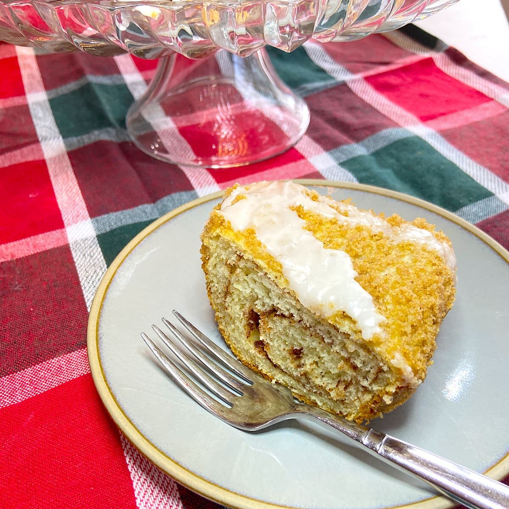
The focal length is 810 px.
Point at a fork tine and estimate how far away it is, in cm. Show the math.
Pixel: (185, 380)
Edge pixels: (141, 337), (221, 415)
Apparent span = √((221 - 141)² + (415 - 337)²) = 112 px
Physical span ≈ 4.0 cm
Depth = focal length · physical span / apparent span = 810 · 4.0 / 112 = 28.9 cm
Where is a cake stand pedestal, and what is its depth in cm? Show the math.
Pixel: (216, 111)
Edge pixels: (127, 115), (308, 109)
Apparent span = √((308 - 127)² + (115 - 109)²) = 181 px
Physical span ≈ 10.6 cm
Depth = focal length · physical span / apparent span = 810 · 10.6 / 181 = 47.4 cm
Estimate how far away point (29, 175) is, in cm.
43.5
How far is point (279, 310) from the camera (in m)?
0.30
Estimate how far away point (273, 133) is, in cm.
45.7
